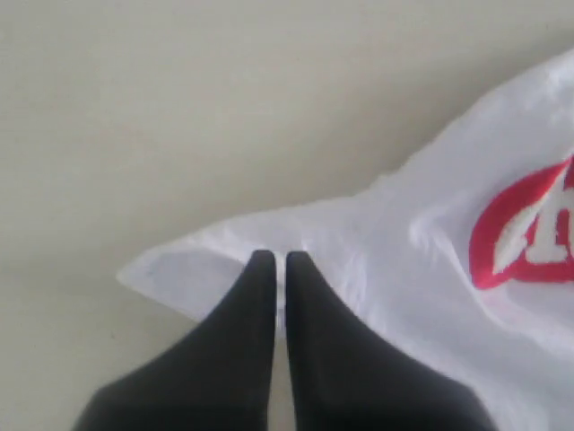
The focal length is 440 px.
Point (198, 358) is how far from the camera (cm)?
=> 6.8 centimeters
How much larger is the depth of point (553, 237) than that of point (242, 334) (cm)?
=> 15.5 centimeters
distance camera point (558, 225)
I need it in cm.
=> 23.4 centimeters
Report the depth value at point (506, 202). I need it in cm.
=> 19.7 centimeters
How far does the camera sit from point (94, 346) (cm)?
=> 22.0 centimeters
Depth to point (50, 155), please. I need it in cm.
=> 23.3 centimeters
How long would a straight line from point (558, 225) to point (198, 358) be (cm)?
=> 22.8 centimeters
